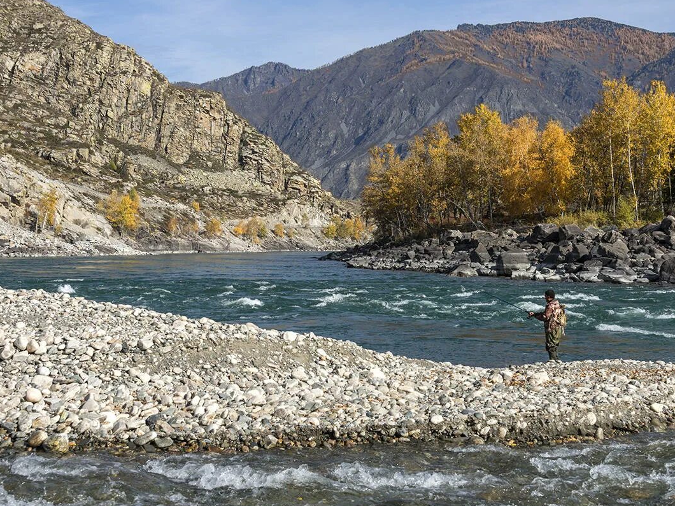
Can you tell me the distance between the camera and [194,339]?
49.2 ft

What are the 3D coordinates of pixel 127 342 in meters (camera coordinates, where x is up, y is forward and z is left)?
(-2.14, 14.73, 5.02)

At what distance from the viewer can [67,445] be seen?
10090mm

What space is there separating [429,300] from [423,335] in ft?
34.1

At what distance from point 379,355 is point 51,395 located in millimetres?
7996

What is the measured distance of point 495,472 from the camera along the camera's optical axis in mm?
9261

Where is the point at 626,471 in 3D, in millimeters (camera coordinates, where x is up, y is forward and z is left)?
(-3392, 9162, -4471)

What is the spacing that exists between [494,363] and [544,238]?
138 feet

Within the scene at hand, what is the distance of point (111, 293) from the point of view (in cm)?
3825

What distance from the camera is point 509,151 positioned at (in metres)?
71.4

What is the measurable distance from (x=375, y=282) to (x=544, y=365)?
28624 millimetres

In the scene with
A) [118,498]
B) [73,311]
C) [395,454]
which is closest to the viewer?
[118,498]

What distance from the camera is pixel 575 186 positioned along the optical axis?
223ft

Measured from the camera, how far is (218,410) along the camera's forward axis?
1134 cm

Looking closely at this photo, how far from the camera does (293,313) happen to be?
28606 mm

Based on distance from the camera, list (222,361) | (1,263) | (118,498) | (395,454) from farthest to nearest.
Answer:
(1,263), (222,361), (395,454), (118,498)

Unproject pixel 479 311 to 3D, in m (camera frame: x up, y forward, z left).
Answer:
(-2.76, 28.15, -6.66)

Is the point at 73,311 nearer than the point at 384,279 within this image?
Yes

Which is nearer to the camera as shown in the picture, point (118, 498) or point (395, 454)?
point (118, 498)

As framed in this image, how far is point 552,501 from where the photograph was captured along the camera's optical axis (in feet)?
27.0

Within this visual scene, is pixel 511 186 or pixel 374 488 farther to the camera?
pixel 511 186

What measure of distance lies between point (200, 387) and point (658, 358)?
44.9 ft

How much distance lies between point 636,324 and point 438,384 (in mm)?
14478
